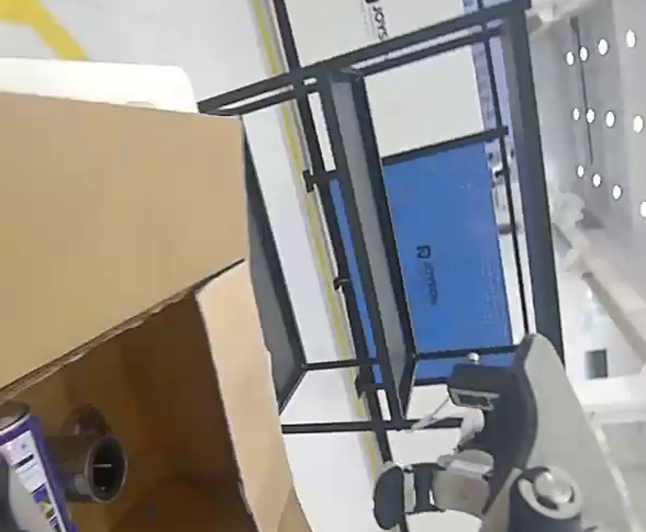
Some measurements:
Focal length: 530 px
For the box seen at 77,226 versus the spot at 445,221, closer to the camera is the box seen at 77,226.
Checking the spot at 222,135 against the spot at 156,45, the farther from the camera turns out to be the spot at 156,45.
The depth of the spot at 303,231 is 10.1 ft.
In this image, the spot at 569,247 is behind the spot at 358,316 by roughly 7.6 ft.
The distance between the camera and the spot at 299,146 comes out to 10.7 ft.
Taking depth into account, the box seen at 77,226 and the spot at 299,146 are 10.2 ft apart.
